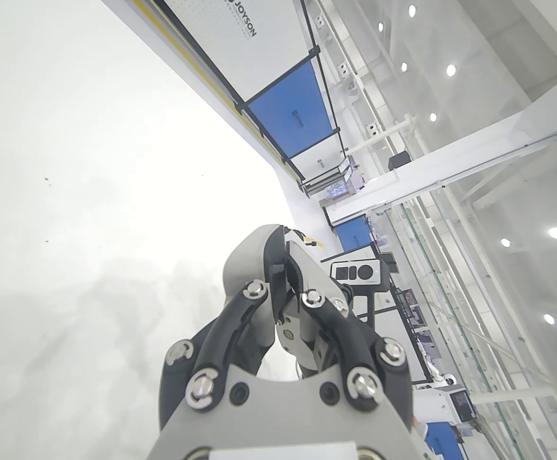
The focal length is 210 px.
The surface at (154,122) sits 0.28 m from the camera.
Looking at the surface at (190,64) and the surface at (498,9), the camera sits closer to the surface at (190,64).
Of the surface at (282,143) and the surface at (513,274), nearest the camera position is the surface at (282,143).
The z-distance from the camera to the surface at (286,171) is 2.85 m.
